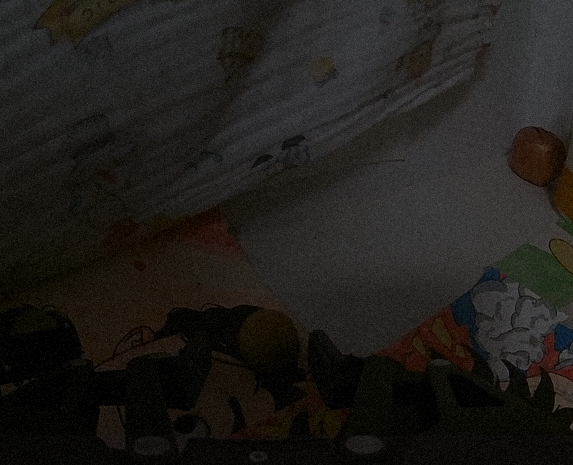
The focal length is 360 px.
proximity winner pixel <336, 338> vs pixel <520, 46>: Pixel <336, 338>
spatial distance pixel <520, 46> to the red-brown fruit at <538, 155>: 0.128 metres
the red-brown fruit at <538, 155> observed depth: 0.303 metres
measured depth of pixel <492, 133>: 0.341 metres
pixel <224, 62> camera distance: 0.162 metres
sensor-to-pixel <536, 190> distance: 0.317 metres
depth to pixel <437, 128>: 0.299 metres
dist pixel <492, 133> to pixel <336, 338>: 0.306 metres
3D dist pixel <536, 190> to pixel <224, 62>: 0.334 metres
